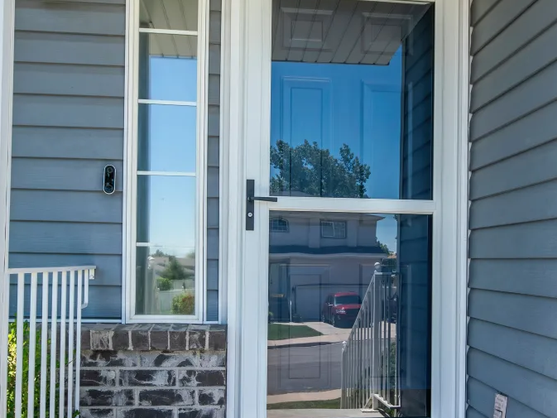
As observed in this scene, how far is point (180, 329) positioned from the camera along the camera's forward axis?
2675 mm

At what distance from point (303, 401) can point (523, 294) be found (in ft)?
3.66

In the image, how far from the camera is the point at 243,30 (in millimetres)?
2890

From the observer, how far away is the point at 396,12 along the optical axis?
9.94ft

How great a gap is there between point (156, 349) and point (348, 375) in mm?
880

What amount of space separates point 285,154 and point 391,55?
70 cm

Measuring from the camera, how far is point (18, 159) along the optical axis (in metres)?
2.83

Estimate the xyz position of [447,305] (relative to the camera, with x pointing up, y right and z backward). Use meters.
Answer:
(-0.46, 0.80, -2.88)

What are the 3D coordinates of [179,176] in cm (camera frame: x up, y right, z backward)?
(13, -42, -286)

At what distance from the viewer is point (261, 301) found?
283 centimetres

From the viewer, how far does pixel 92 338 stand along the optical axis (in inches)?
103

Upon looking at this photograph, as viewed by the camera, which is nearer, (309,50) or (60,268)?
(60,268)

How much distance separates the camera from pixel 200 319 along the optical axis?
9.22 feet

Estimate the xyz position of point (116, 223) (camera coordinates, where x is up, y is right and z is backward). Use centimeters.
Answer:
(-7, -69, -282)

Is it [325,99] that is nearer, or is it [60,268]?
[60,268]

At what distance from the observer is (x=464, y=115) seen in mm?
2916

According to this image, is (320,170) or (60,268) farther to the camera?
(320,170)

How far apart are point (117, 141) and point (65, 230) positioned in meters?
0.44

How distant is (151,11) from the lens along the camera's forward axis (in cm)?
293

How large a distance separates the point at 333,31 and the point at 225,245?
1.11m

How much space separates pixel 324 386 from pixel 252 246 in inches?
28.4
